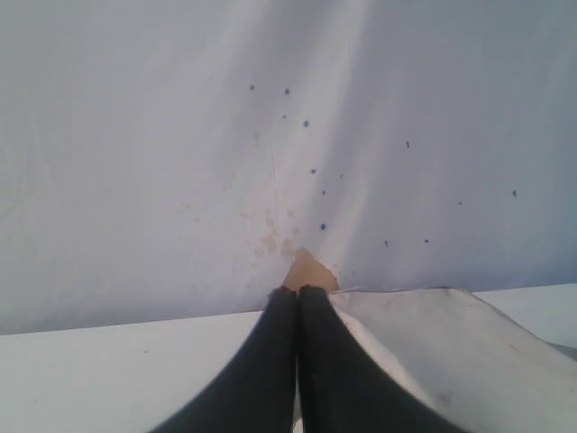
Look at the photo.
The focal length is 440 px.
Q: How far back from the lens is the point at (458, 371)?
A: 0.424m
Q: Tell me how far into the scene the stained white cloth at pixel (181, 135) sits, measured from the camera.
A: 0.763m
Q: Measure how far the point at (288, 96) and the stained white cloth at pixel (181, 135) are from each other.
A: 0.194m
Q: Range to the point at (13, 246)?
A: 0.818m
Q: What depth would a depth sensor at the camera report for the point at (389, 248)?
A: 0.817m
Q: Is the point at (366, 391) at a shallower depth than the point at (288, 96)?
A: Yes
